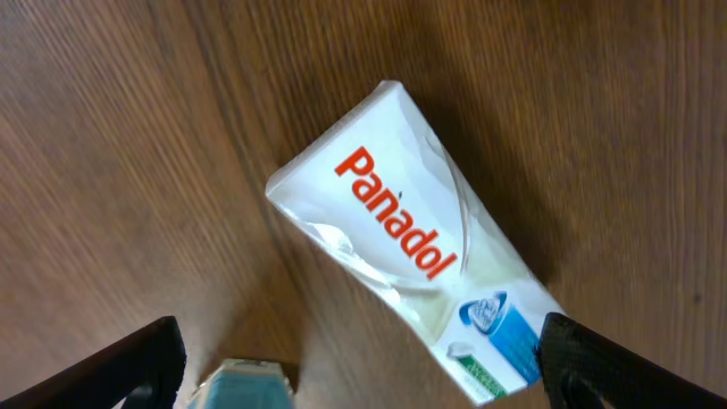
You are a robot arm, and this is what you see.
greater camera distance (point <673, 226>, point <66, 241>) ... point <673, 226>
point <183, 116> distance to camera ... 126mm
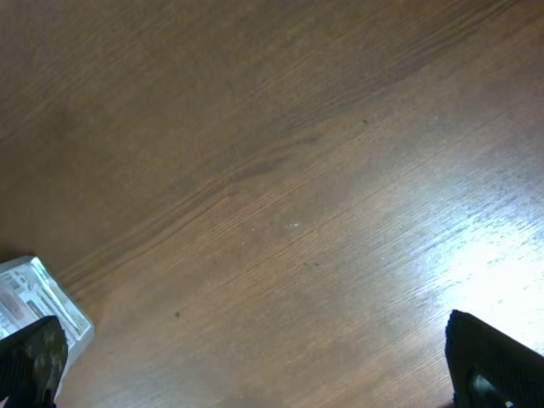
point <120, 367> distance to camera ... 386mm
